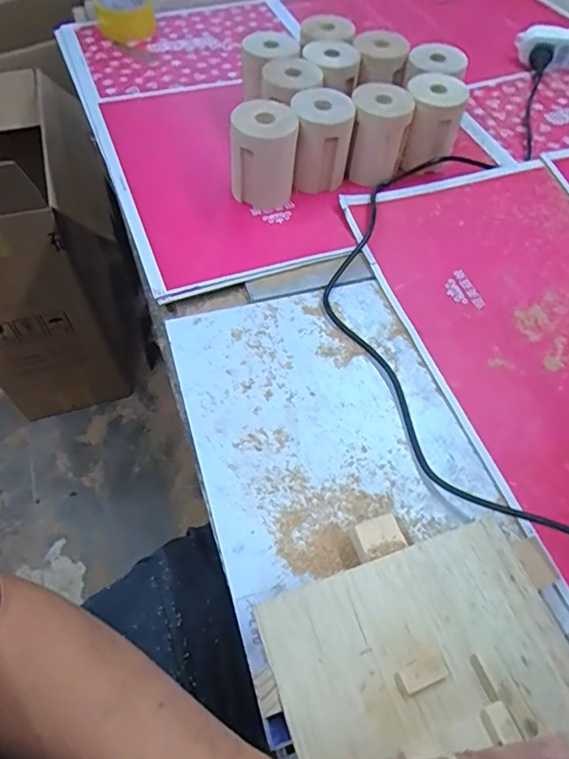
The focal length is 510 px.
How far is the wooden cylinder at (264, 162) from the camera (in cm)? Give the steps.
Opposite edges: (264, 99), (264, 212)
Real span ≈ 14.0 cm
Span in the image = 212 - 99 = 113 px
Distance from the camera = focal length · real span / span in the image = 510 · 14.0 / 113 = 63.2 cm
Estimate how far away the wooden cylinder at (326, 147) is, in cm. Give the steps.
Opposite edges: (322, 87), (326, 191)
Real span ≈ 13.4 cm
Span in the image = √((326 - 322)² + (191 - 87)²) = 104 px
Distance from the camera = focal length · real span / span in the image = 510 · 13.4 / 104 = 65.7 cm
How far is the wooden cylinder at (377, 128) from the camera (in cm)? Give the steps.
Opposite edges: (379, 82), (373, 187)
Real span ≈ 13.8 cm
Span in the image = √((379 - 373)² + (187 - 82)²) = 105 px
Distance from the camera = focal length · real span / span in the image = 510 · 13.8 / 105 = 67.0 cm
